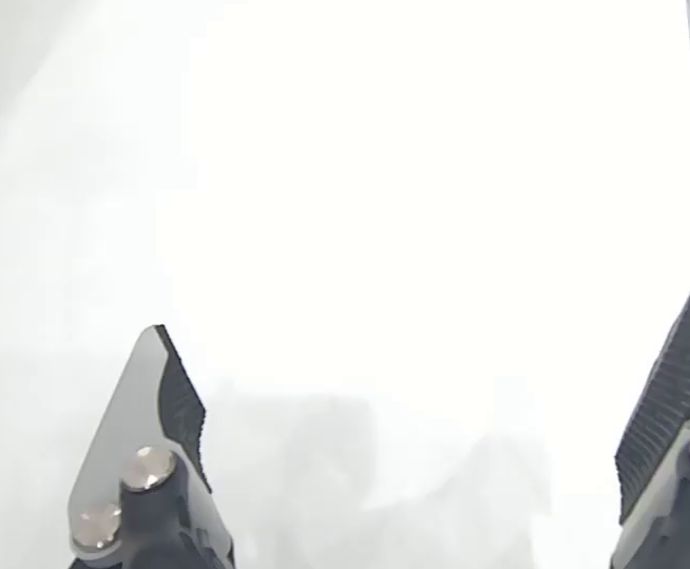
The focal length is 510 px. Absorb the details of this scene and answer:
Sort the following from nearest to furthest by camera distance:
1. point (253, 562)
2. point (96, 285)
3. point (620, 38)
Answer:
point (253, 562) → point (96, 285) → point (620, 38)

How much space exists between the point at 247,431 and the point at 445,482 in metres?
0.075

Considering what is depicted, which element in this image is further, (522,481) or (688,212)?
(688,212)

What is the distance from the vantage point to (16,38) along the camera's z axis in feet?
0.927

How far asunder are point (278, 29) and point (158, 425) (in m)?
0.246

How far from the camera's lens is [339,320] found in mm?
214

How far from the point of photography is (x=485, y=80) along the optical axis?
265mm

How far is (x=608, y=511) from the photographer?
0.178 m

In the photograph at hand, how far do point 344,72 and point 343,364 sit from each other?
6.10 inches

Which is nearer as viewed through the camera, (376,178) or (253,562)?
(253,562)

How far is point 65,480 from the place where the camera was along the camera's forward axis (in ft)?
0.640

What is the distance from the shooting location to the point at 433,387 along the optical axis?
0.659 feet

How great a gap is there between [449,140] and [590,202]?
0.076 meters

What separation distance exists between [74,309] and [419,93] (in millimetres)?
182

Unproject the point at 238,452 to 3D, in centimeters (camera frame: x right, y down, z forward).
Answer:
(-3.8, 6.2, 19.5)

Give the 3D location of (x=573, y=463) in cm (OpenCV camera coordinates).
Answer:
(8.6, 7.2, 18.6)

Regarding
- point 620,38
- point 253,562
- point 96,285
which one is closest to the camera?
point 253,562

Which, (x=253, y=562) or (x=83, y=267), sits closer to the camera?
(x=253, y=562)

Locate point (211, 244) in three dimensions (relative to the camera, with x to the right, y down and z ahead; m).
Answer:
(-0.057, -0.015, 0.230)

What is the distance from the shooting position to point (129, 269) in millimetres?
227

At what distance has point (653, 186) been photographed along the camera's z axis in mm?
235

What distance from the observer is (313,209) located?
9.26 inches

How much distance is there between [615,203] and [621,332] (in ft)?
0.221
